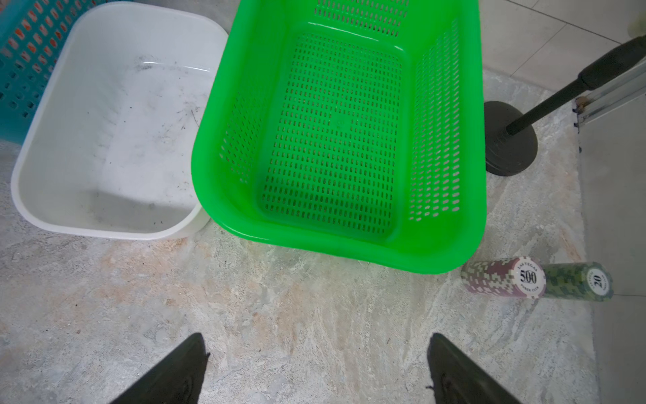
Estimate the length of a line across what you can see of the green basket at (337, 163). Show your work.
True size ≈ 27.2 cm
Edges: (196, 136), (483, 136)
Apparent size = 483 - 196 = 287 px
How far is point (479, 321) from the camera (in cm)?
28.6
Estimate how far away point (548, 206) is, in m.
0.34
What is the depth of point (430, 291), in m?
0.29
